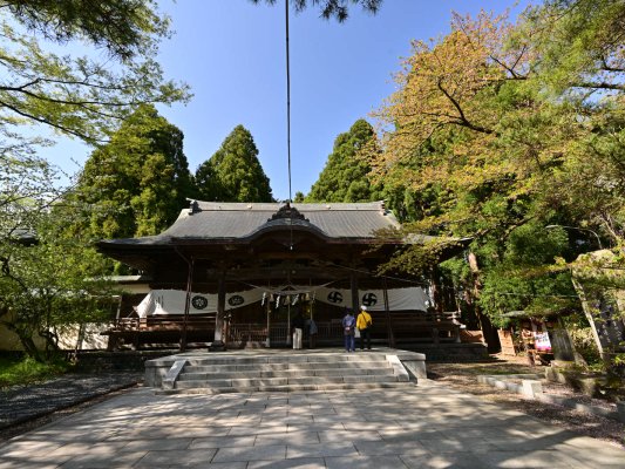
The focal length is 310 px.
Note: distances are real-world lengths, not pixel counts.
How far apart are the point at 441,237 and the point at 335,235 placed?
7126 millimetres

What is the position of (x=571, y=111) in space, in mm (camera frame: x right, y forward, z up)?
(4544, 5636, 2154)

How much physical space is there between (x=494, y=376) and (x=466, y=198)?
31.6 ft

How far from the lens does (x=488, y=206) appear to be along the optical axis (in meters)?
13.4

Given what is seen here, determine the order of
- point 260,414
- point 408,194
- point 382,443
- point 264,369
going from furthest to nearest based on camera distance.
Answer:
point 408,194, point 264,369, point 260,414, point 382,443

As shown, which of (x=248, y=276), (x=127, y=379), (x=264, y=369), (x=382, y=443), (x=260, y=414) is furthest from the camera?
(x=248, y=276)

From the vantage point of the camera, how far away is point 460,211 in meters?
7.37

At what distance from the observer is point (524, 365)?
36.9ft

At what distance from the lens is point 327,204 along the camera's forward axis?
61.8 ft

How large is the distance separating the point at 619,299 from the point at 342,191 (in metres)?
21.3

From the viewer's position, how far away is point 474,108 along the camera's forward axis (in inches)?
357

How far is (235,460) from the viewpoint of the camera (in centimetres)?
335

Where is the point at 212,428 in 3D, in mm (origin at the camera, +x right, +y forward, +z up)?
(-1422, 4435, -2759)

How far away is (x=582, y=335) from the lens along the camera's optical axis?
917 centimetres

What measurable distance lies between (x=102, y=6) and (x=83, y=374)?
1071cm

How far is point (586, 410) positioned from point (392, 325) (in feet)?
23.9

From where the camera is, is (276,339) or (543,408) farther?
(276,339)

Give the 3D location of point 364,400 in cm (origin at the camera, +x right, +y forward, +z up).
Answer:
(96, 592, -311)

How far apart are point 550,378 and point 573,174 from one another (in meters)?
5.18

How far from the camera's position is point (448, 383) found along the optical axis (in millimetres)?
7550

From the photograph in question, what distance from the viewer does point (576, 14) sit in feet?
15.9

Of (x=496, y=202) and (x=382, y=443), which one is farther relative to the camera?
(x=496, y=202)

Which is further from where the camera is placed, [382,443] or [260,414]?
[260,414]
